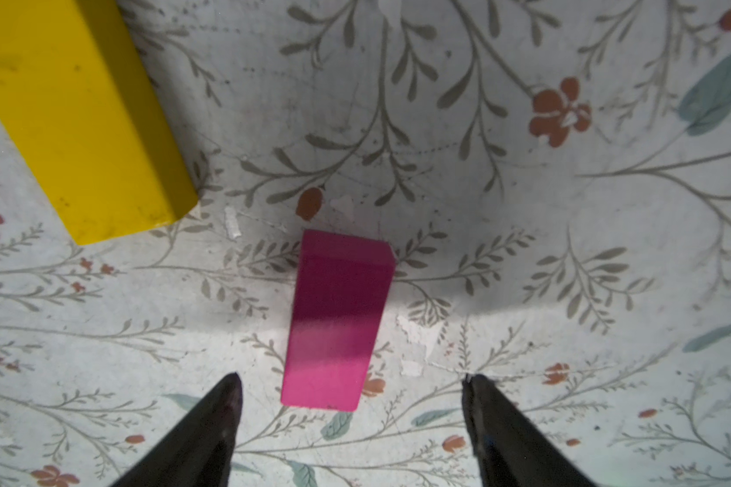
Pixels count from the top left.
Quick one: gripper-relative move to the longer magenta block at column 346, row 267, all three components (metres)? Number only. Use signs: + is left and up and forward. -> 0.005, 0.037, 0.011
Test item: indicate whether the yellow block at column 41, row 40 is located left or right of the gripper. -> left
Robot, how far forward along the approach axis is the yellow block at column 41, row 40 from your fingertips (metres)? Number only. -> 0.010
To aim at the yellow block at column 41, row 40, must I shift up or down in what my camera sees? -> up
